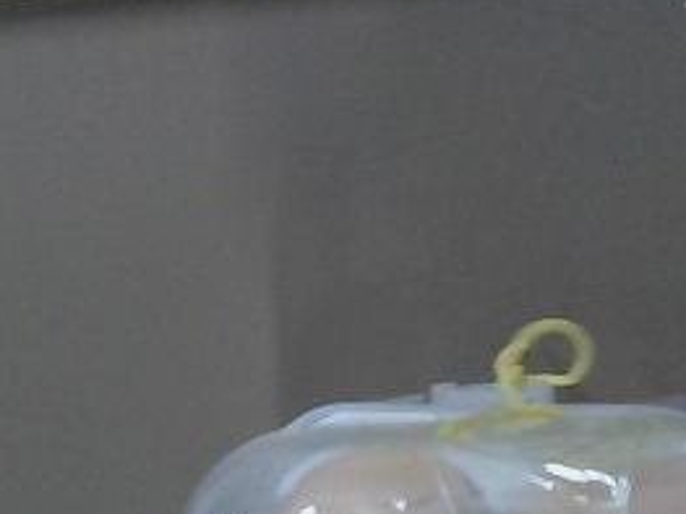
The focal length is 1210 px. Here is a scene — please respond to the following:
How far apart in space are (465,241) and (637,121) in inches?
1.74

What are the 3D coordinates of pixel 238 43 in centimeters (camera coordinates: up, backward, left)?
(5.1, -28.6, 2.5)

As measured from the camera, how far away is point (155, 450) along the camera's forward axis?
29.8 cm

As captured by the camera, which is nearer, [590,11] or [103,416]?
[590,11]

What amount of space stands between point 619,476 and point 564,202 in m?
0.070

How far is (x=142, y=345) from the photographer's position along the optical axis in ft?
0.982

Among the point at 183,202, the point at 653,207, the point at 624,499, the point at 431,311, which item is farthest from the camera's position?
the point at 183,202

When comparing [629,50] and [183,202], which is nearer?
[629,50]

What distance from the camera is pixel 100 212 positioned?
30.4 centimetres

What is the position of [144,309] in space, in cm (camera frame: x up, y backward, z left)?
(-1.3, -29.9, 4.9)

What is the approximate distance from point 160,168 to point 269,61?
0.128 ft

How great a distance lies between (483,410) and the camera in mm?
230

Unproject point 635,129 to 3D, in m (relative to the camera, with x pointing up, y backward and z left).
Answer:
(0.026, -0.248, -0.060)

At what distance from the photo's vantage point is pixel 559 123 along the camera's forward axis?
0.254 m

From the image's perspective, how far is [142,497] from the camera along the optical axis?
0.985ft

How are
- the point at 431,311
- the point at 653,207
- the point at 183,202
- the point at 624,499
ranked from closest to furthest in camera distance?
1. the point at 624,499
2. the point at 653,207
3. the point at 431,311
4. the point at 183,202

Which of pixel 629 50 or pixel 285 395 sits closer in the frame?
pixel 629 50

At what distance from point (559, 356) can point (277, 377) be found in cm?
6.7

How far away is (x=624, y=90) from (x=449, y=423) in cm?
7.9

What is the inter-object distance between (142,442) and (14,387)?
0.137 ft

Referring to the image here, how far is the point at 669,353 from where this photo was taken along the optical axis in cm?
24.6

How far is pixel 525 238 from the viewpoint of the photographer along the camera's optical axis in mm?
258

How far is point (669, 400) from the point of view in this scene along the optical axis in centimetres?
24.6
